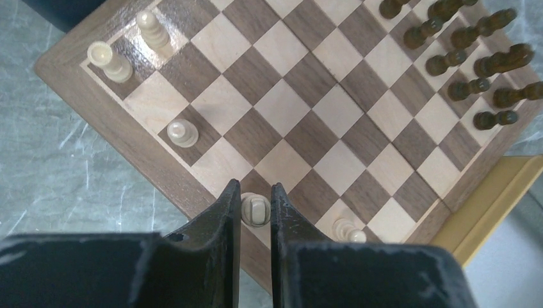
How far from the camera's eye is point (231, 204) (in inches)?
4.28

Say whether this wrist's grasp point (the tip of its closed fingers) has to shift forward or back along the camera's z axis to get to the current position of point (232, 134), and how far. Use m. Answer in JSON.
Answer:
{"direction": "forward", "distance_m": 0.042}

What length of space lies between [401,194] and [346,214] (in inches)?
1.88

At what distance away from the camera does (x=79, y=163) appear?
0.196 meters

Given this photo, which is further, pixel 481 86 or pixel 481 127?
pixel 481 127

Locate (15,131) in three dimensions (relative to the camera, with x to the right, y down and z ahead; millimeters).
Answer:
(-177, -17, 189)

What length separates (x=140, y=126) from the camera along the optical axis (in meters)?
0.181

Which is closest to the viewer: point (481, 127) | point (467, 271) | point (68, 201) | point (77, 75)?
point (77, 75)

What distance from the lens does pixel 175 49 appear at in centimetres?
18.4

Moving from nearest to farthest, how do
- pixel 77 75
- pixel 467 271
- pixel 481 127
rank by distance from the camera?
pixel 77 75, pixel 481 127, pixel 467 271

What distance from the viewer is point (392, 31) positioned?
213 mm

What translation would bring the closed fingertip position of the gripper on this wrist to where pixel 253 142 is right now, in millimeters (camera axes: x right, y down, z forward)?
(-6, -27, 44)

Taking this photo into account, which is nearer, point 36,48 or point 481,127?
point 36,48

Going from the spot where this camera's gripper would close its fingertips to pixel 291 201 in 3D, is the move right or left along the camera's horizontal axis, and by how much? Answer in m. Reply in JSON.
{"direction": "right", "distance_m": 0.021}

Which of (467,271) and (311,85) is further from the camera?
(467,271)

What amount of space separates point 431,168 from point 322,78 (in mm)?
113

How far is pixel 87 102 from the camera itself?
0.574 ft

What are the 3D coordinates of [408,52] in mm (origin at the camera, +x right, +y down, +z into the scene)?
(108, -81, 216)

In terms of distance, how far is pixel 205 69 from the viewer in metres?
0.188

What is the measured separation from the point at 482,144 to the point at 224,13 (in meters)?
0.229

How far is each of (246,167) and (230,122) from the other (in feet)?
0.108

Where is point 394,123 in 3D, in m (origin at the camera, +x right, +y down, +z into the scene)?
(0.095, -0.025, 0.213)

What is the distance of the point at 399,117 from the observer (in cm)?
21.4

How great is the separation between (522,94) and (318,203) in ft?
0.589

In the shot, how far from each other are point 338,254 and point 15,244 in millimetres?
40

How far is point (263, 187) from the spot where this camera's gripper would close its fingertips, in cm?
4.6

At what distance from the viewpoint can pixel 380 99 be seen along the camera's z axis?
0.691 feet
